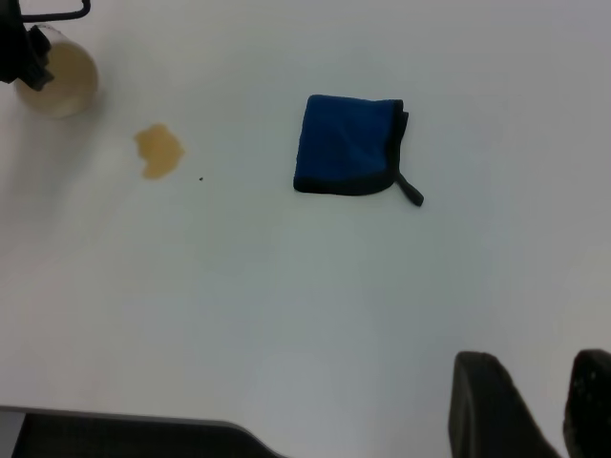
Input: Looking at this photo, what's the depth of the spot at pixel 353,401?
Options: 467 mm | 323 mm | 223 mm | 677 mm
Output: 467 mm
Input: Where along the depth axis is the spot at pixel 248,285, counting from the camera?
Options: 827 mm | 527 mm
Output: 527 mm
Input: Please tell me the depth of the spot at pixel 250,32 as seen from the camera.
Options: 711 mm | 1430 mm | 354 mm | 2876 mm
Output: 711 mm
